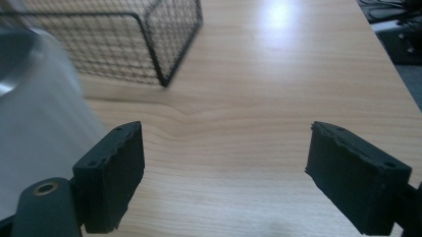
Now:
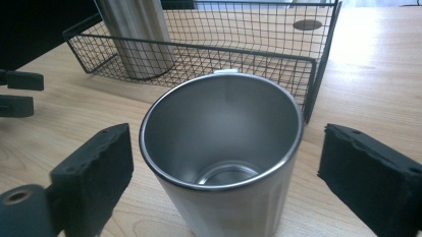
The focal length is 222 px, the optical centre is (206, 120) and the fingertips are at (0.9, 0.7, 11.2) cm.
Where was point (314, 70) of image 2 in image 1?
[147, 29]
